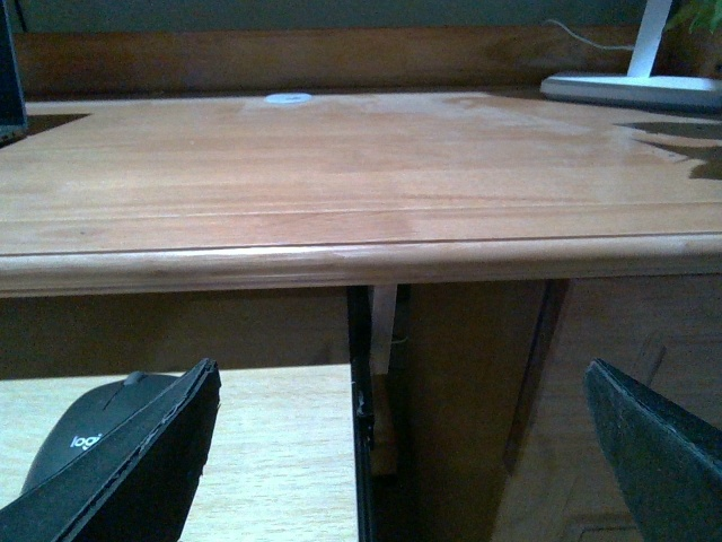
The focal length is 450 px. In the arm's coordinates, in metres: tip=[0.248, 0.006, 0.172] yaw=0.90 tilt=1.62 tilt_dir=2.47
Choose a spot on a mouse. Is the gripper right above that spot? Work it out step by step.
Mouse: at (73, 440)
Spot straight below the gripper: (395, 490)
Error right in the picture ≈ -0.135 m
Error up in the picture ≈ 0.059 m
Picture right, in the arm's axes = (cos(yaw), sin(yaw)) = (cos(0.90), sin(0.90)) = (0.622, 0.783)
Picture up, in the arm's axes = (-sin(yaw), cos(yaw)) = (-0.783, 0.622)
Move = error right * picture right + error up * picture up = -0.135 * (0.622, 0.783) + 0.059 * (-0.783, 0.622) = (-0.130, -0.069) m
Goal = tip + move = (0.248, 0.006) + (-0.130, -0.069) = (0.118, -0.063) m
Distance to move = sqrt((-0.130)^2 + (-0.069)^2) = 0.147 m
Lined up (within 0.02 m)? 0.147 >= 0.02, so no
